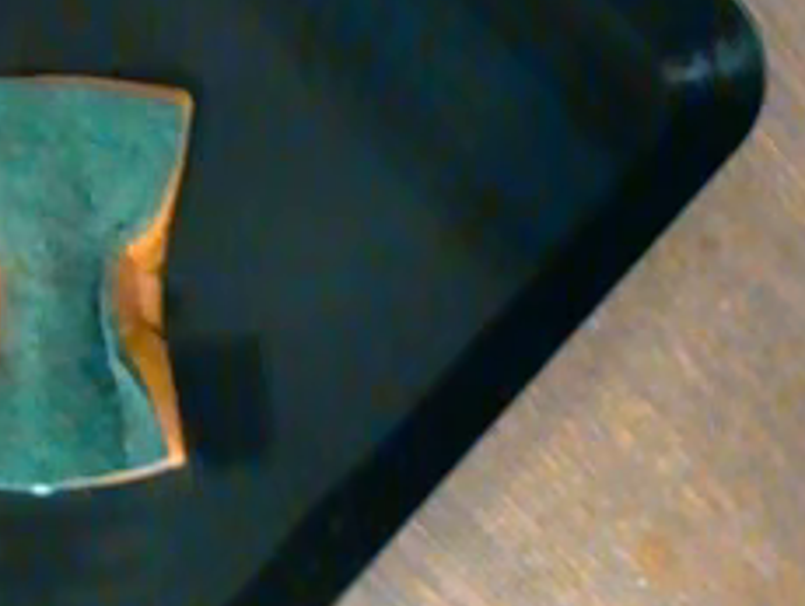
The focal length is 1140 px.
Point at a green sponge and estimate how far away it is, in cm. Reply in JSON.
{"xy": [64, 288], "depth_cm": 25.4}
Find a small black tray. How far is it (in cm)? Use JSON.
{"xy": [407, 113], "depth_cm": 30.3}
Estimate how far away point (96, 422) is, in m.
0.26
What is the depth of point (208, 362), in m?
0.29
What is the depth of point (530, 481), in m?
0.32
